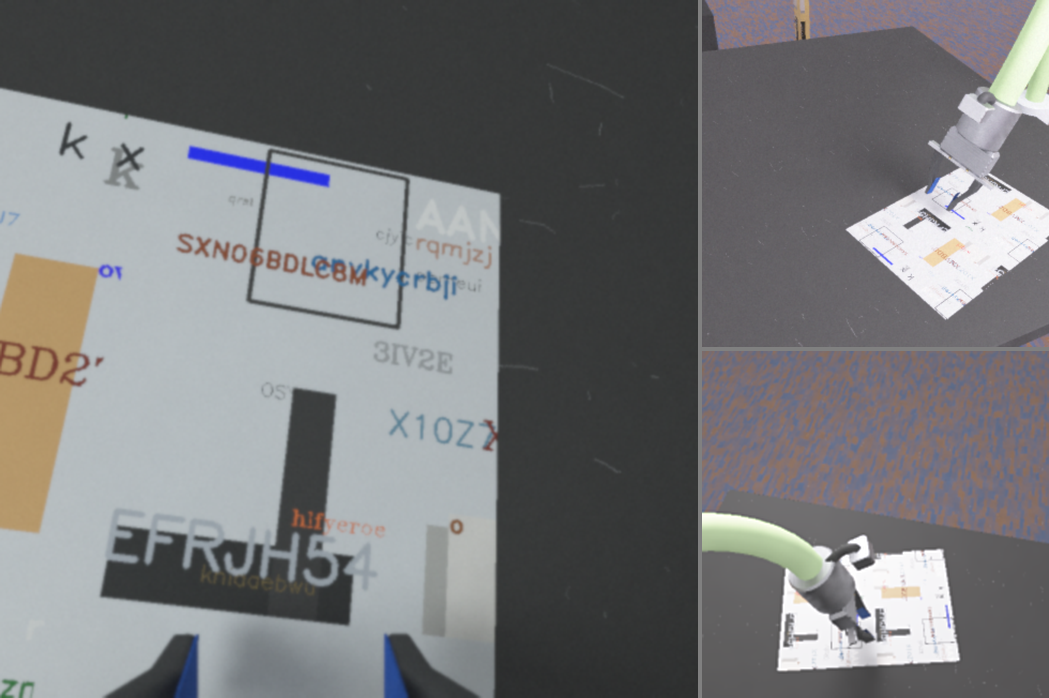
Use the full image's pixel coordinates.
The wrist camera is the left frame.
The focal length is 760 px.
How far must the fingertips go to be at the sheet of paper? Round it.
0.08 meters

